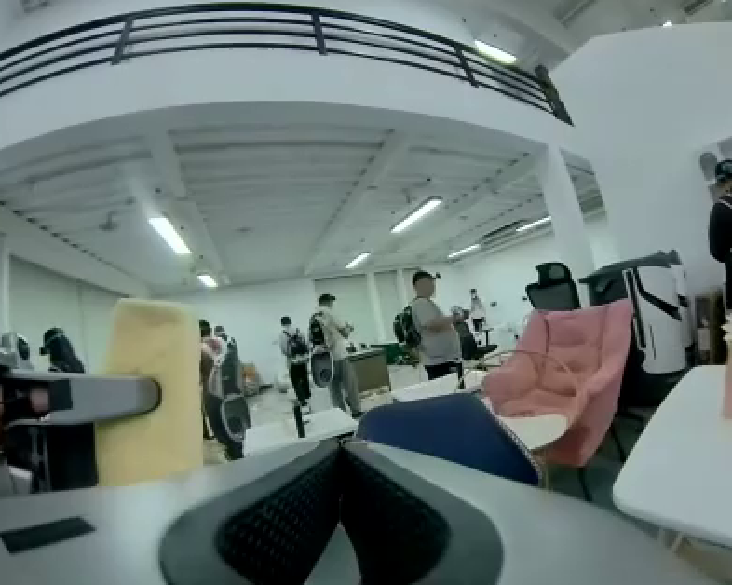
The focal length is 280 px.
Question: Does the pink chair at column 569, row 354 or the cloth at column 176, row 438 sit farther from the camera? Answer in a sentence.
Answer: It would be the pink chair.

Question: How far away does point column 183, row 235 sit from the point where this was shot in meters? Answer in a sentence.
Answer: The depth is 3.25 meters.

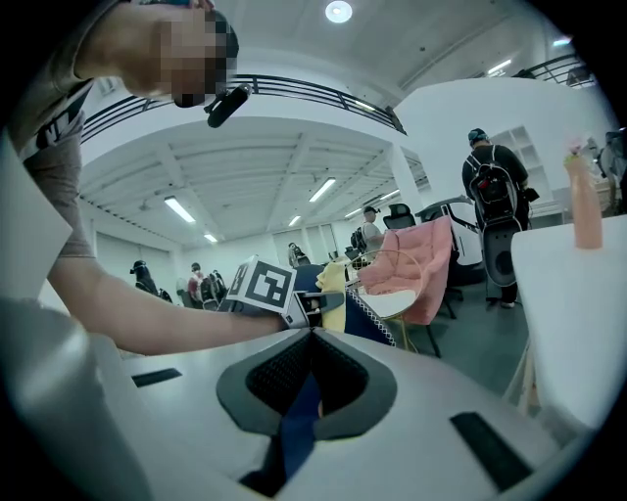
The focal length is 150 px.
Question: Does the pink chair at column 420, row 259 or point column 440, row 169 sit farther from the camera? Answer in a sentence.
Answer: It would be point column 440, row 169.

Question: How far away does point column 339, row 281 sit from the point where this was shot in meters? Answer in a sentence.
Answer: The depth is 0.28 meters.

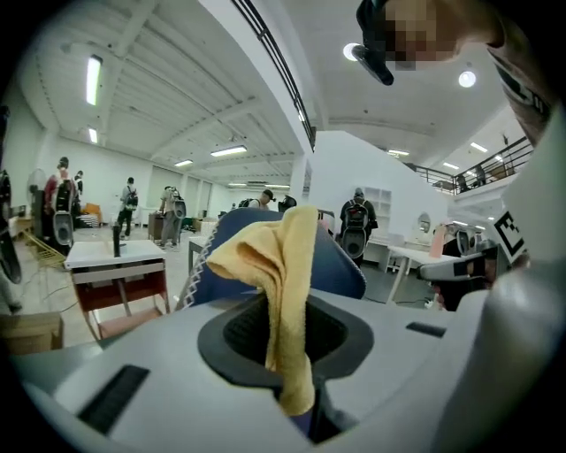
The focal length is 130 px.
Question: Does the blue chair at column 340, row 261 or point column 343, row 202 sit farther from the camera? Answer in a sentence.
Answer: It would be point column 343, row 202.

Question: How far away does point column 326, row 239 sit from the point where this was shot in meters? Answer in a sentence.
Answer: The depth is 0.36 meters.

